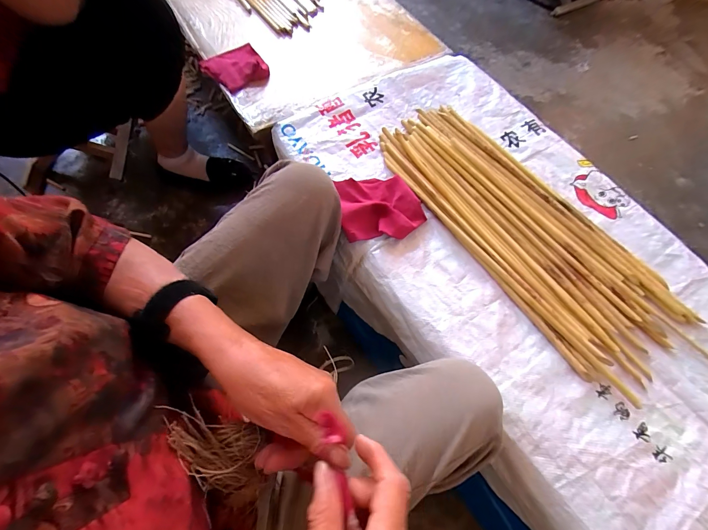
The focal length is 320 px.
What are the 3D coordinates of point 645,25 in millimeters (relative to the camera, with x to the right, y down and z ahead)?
(1043, -860, 1142)

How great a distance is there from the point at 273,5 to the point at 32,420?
1.00 metres

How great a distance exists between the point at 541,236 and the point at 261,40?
2.601 ft

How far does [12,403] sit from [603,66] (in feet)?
5.05

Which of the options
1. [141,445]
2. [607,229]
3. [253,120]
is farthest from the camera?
[253,120]

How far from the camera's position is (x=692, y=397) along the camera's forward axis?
1.363 ft

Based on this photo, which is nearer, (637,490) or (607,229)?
(637,490)

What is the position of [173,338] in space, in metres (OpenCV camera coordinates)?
(-0.142, 0.058, 0.252)

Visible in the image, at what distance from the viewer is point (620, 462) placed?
38.1 centimetres

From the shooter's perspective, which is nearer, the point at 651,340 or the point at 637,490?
the point at 637,490

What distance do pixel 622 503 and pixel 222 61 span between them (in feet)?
3.33

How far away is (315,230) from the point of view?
0.42 metres

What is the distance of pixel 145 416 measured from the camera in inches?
8.80

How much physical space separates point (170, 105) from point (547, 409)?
0.85 meters

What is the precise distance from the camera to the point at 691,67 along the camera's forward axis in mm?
1069

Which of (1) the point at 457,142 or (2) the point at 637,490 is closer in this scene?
(2) the point at 637,490

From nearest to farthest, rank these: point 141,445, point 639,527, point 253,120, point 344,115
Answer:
point 141,445 → point 639,527 → point 344,115 → point 253,120

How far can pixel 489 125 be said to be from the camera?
606 millimetres

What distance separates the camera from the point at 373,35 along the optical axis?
828mm

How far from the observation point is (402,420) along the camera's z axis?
31.8 centimetres

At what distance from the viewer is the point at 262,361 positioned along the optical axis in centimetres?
24.1

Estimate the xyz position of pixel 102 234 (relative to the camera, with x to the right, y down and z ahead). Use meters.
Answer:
(-0.215, -0.026, 0.272)

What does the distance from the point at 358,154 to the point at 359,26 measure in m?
0.49
